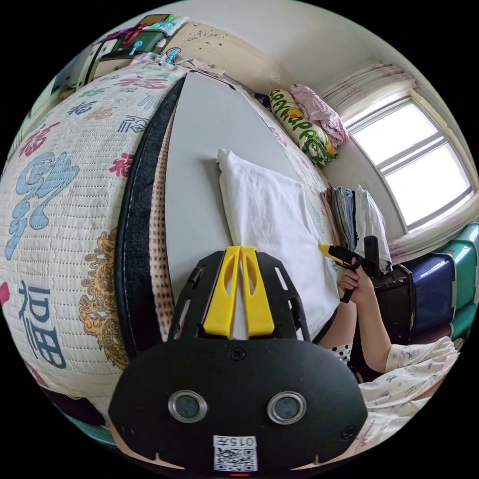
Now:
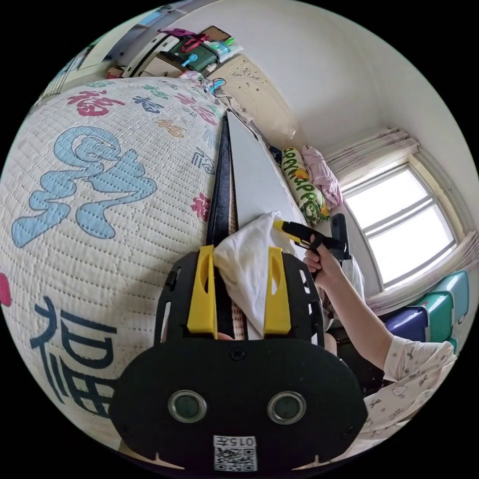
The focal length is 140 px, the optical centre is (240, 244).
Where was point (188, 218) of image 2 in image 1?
[105, 181]
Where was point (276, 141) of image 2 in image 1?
[260, 87]
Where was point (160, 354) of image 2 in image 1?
on the gripper
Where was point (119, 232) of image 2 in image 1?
[51, 219]
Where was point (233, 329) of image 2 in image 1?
[151, 287]
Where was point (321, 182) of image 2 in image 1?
[318, 117]
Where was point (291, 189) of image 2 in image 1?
[287, 131]
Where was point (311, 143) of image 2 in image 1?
[299, 81]
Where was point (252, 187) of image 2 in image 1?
[205, 127]
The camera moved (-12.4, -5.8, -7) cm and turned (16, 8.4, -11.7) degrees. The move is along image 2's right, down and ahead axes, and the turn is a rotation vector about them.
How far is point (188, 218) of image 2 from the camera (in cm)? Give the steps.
In image 1: (105, 181)
Lens distortion: too large to triangulate
Depth ≈ 20.5 cm
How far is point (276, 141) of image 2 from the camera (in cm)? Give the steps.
In image 1: (260, 87)
Lens distortion: too large to triangulate
Depth ≈ 198.0 cm
